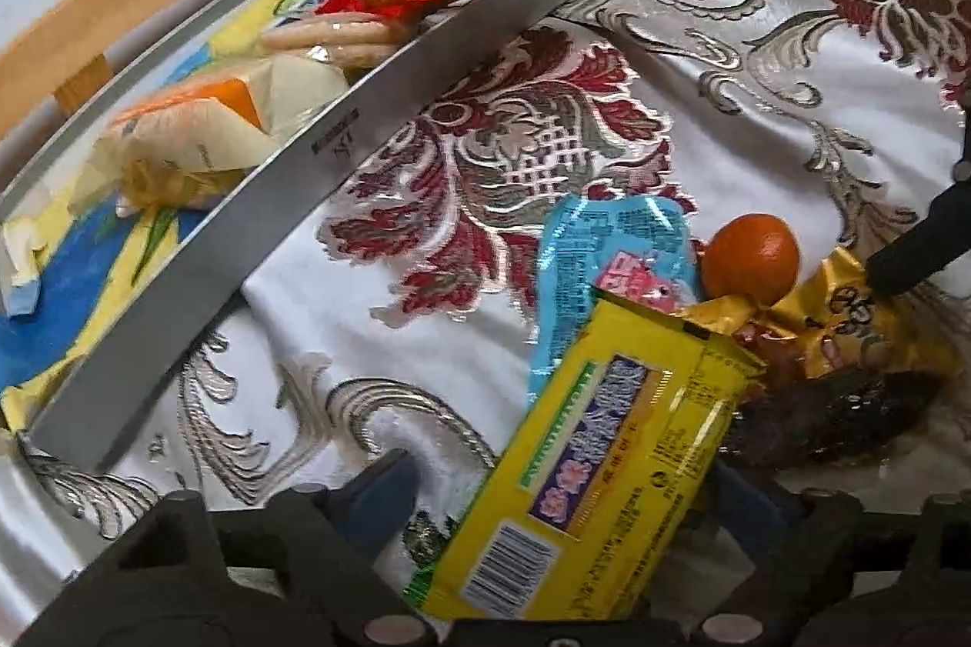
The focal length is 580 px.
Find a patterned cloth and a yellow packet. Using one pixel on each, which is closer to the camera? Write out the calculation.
Patterned cloth: pixel (782, 33), depth ≈ 25.1 cm
Yellow packet: pixel (582, 505), depth ≈ 14.2 cm
Depths: 14.2 < 25.1
Closer to the camera: yellow packet
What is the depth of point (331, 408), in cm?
16.0
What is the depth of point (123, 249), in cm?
21.8
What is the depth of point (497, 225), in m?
0.201
